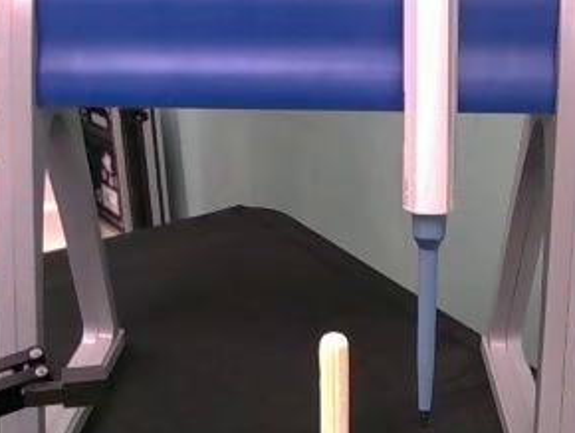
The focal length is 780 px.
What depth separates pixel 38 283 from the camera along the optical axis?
15.80 inches

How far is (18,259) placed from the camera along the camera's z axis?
395 millimetres

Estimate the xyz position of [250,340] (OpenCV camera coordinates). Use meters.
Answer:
(-0.027, 0.090, 0.573)

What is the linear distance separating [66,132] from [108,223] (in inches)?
53.24

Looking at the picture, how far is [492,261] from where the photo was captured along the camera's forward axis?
93.6 cm

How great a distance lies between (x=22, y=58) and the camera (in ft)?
1.247

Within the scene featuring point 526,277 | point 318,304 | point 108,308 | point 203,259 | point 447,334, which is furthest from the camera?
point 203,259

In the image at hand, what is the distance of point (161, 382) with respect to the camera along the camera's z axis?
0.525 metres

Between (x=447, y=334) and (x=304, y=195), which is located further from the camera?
(x=304, y=195)

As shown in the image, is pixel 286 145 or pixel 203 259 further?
pixel 286 145

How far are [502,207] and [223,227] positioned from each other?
34.4 centimetres

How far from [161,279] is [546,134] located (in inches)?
14.46

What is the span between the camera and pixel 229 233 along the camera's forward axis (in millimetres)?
743

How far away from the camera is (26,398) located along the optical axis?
0.324m

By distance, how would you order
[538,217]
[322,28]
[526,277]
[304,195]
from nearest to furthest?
[322,28] < [538,217] < [526,277] < [304,195]

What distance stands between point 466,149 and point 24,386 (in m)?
0.701

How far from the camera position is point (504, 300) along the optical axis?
0.514 meters

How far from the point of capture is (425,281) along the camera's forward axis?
0.379m

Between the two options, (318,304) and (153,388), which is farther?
(318,304)

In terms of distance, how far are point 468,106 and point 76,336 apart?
1.153 feet

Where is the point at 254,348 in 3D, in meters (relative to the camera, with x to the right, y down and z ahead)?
(-0.024, 0.094, 0.562)

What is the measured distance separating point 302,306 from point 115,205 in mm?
1148

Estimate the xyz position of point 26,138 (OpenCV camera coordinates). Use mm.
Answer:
(-130, -39, 386)
